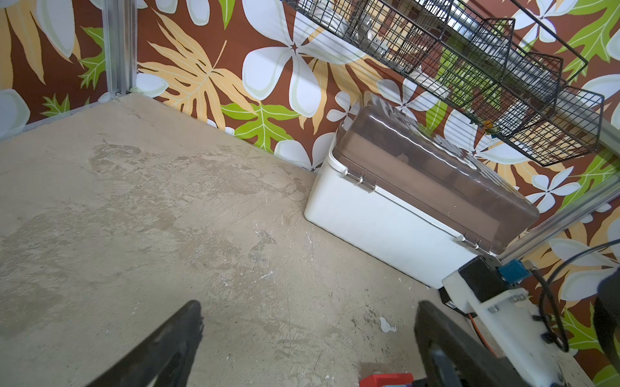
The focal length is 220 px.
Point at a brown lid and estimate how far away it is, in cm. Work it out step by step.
Position in the image: (418, 167)
Opposite edges: (351, 125), (522, 231)
Size in pixels = √((522 − 351)² + (231 − 125)²) = 201 px
Actual size ≈ 30.7 cm
Distance from the camera = focal length × actual size ÷ size in pixels = 220 × 30.7 ÷ 201 = 33.6 cm
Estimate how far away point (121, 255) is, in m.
0.242
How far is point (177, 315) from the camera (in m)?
0.081
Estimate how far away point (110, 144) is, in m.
0.343
